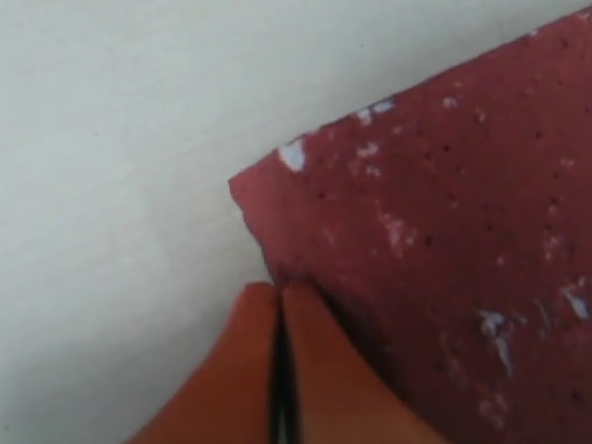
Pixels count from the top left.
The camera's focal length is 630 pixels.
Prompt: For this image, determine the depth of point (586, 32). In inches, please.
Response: Depth: 5.1 in.

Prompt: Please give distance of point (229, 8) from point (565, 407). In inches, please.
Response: 4.4 in or so.

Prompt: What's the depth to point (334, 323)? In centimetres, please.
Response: Looks like 10.0 cm.

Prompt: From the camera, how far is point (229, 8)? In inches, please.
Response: Looks like 5.9 in.

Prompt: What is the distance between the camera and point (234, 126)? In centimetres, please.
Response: The camera is 14.9 cm from point (234, 126).

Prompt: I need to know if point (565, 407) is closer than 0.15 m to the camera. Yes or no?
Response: Yes.

